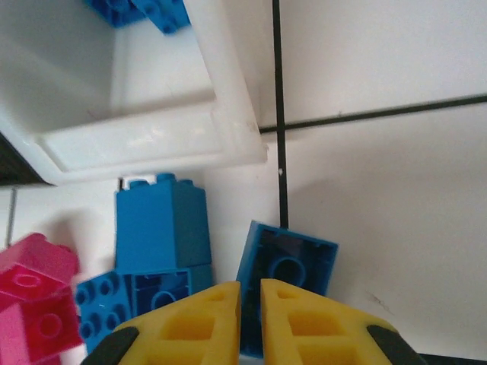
After the pink brick at pixel (38, 268) and the blue brick at pixel (163, 235) trade places, the pink brick at pixel (38, 268) ends up on which side of where it started in the image, left or right? right
Which side edge of the image is the blue brick at pixel (163, 235) not nearer to than the pink brick at pixel (38, 268), left or right? left
